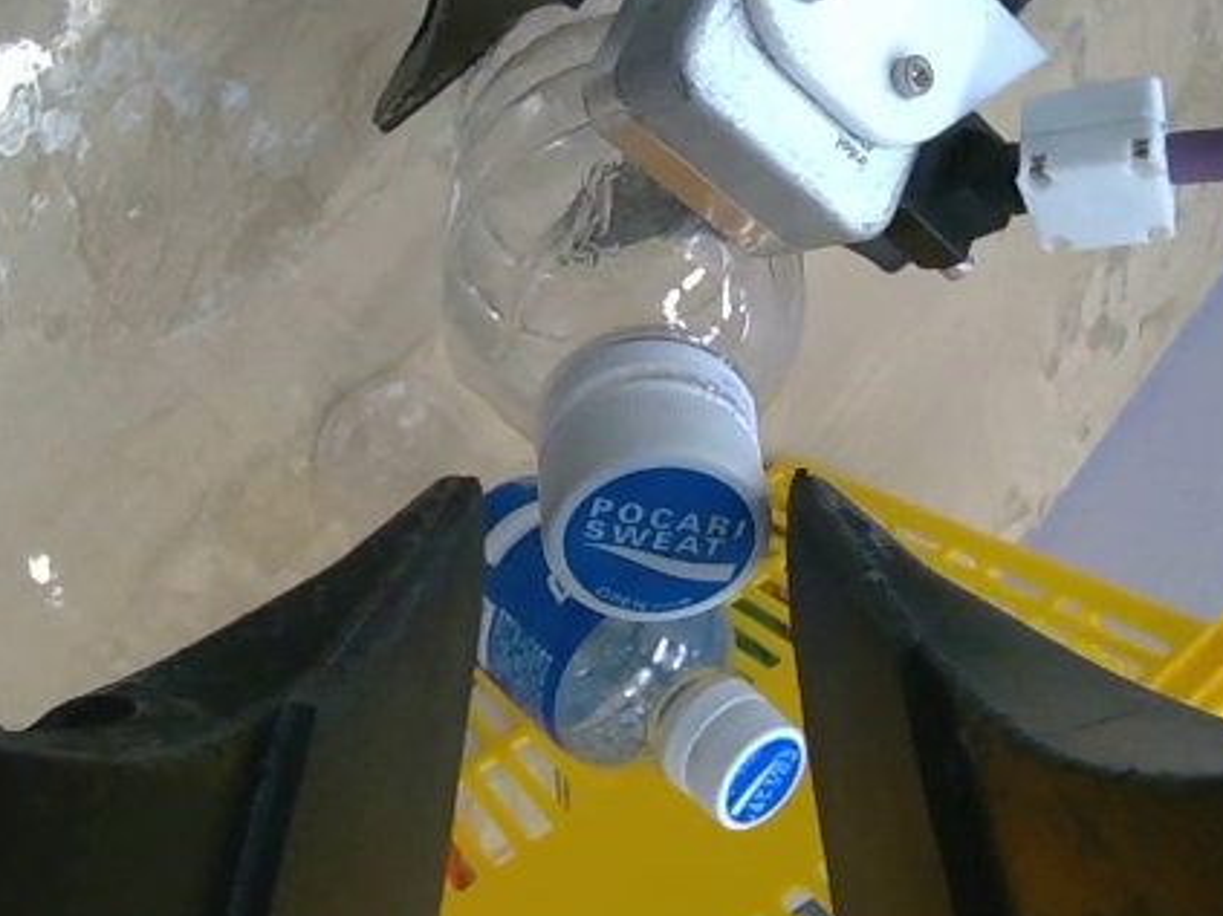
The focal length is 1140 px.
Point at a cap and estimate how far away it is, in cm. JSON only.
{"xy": [649, 440], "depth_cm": 14.1}
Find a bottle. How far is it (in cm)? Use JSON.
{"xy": [628, 333], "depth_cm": 16.1}
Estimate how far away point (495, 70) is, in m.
0.228
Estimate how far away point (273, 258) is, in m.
0.376
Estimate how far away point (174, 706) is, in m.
0.076
